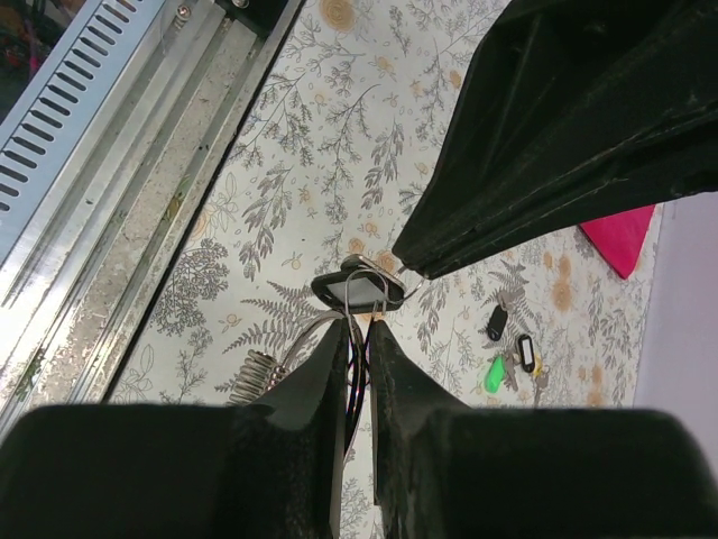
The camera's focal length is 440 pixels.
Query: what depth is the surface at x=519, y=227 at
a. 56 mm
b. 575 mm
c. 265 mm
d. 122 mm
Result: d
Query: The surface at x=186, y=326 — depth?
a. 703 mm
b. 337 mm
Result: b
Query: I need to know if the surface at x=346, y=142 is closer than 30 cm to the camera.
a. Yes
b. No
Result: b
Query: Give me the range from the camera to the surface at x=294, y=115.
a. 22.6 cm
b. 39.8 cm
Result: b
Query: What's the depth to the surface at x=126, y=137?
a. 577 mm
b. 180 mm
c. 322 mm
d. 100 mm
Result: c
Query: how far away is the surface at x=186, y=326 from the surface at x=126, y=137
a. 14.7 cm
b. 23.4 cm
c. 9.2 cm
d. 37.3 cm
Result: a
